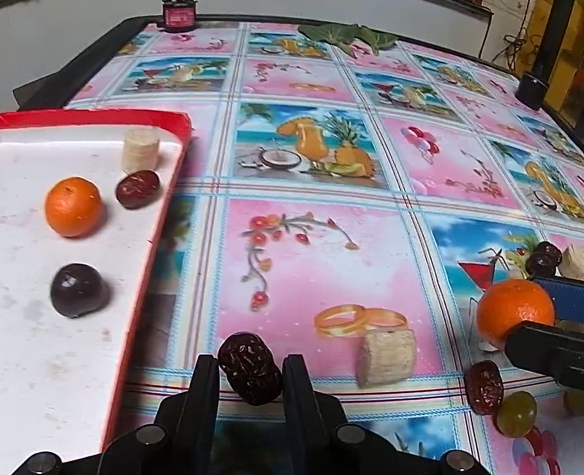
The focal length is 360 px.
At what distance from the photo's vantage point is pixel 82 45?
3.687 ft

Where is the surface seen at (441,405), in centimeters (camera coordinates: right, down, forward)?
(8.1, 8.5, 16.4)

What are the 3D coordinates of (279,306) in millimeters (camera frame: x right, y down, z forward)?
(-6, 37, 193)

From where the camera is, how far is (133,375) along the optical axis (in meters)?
0.152

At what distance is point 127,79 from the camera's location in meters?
0.385

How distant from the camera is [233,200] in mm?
247

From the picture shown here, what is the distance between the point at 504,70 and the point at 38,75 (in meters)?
1.652

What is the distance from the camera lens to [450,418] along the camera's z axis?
0.521 ft

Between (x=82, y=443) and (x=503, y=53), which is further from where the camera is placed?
(x=503, y=53)

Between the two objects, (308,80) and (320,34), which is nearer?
(308,80)

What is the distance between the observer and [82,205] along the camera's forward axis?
7.26 inches

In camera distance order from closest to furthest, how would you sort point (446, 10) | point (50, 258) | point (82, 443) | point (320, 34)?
point (82, 443) < point (50, 258) < point (320, 34) < point (446, 10)

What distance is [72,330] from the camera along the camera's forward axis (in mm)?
156

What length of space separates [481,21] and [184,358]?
171.8cm

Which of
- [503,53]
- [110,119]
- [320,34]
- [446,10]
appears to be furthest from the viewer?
[503,53]

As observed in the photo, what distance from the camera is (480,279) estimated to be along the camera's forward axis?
0.755ft

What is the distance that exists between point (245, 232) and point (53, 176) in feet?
0.519

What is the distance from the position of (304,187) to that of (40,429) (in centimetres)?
22.9

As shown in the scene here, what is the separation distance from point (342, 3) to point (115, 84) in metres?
1.146

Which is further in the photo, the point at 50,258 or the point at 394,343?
the point at 50,258

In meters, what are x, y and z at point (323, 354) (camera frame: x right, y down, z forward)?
(0.017, 0.058, 0.177)

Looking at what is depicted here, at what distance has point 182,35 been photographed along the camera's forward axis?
21.01 inches

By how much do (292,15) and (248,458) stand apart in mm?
1421
